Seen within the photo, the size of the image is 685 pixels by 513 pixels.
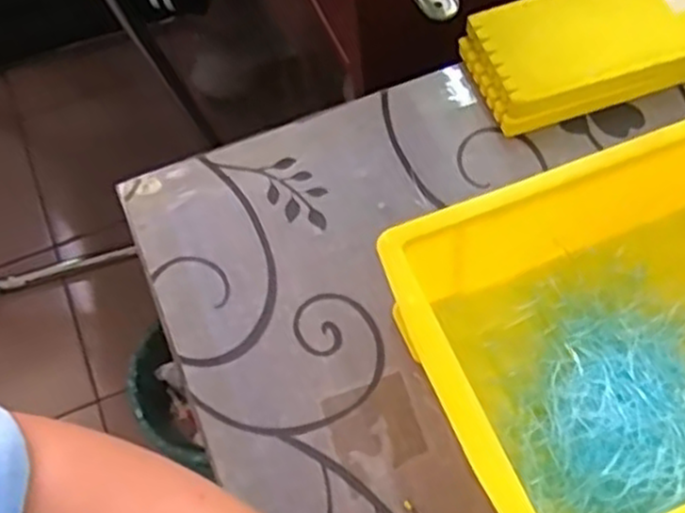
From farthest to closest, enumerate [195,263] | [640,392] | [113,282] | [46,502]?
[113,282] > [195,263] > [640,392] > [46,502]

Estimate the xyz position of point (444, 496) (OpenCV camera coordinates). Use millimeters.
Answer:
(51, 120, 361)

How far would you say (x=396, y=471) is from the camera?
371 millimetres

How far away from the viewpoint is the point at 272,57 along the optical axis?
1580mm

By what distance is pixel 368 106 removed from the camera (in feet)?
1.634

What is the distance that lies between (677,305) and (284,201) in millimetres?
237

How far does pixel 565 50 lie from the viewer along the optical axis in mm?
458

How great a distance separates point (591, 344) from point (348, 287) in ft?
0.453

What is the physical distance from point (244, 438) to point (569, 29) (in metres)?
0.308

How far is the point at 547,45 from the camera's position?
0.459 meters

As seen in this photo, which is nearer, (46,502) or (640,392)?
(46,502)

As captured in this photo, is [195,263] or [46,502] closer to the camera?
[46,502]

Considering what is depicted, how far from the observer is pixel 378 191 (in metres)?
0.467

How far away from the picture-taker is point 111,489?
0.280 m

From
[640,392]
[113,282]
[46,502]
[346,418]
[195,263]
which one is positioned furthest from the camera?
[113,282]

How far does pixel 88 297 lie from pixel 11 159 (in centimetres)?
32.7

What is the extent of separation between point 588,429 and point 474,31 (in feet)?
0.891

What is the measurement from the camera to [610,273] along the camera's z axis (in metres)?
0.413

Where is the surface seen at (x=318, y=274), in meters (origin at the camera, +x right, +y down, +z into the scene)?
(-0.013, 0.011, 0.437)

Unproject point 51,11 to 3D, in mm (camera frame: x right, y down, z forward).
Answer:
(-353, -296, 1006)

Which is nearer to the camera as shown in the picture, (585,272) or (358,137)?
(585,272)

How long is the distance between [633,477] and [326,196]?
24.4 cm

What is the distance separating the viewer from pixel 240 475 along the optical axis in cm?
37.5
